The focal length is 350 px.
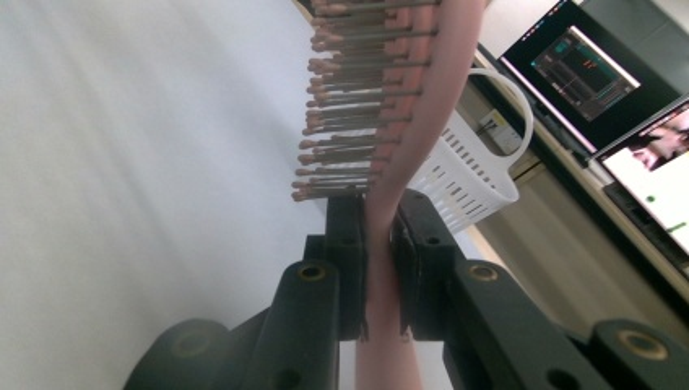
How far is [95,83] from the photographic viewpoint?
0.651ft

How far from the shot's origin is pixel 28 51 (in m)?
0.185

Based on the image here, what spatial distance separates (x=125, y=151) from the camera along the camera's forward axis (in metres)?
0.184

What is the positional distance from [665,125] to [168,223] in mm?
1763

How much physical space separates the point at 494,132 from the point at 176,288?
1.395 metres

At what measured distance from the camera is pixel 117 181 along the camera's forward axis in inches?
6.72

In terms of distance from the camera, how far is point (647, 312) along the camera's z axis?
3.952 feet

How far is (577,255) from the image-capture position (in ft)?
4.253

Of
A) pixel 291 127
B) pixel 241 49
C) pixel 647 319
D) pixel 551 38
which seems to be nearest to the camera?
pixel 291 127

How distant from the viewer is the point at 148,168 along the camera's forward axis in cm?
18.7

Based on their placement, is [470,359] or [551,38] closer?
[470,359]

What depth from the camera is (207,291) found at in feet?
0.543

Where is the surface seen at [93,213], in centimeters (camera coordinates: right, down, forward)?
(-11.0, 0.9, 15.4)

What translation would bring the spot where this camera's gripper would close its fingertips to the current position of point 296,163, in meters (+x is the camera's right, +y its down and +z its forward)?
(-0.046, -0.031, 0.162)

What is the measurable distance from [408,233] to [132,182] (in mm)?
154

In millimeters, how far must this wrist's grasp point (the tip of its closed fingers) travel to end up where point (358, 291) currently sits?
38

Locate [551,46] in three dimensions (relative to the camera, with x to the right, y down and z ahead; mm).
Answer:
(904, -645, 1526)

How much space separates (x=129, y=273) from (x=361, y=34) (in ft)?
0.454

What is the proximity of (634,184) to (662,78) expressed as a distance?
411 millimetres

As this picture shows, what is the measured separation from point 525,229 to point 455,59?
149.9 cm

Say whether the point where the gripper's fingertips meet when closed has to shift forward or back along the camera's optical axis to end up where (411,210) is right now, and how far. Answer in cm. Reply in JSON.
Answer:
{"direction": "back", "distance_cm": 2.3}

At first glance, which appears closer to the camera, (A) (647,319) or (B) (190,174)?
(B) (190,174)

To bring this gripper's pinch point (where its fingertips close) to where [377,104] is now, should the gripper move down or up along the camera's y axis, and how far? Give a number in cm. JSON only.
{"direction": "up", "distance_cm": 2.6}

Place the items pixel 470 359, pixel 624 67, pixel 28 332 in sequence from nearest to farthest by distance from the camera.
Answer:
pixel 470 359 < pixel 28 332 < pixel 624 67

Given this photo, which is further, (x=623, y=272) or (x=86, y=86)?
(x=623, y=272)

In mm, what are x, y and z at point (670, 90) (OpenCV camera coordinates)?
(1237, -395, 1332)

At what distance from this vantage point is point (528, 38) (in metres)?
1.573
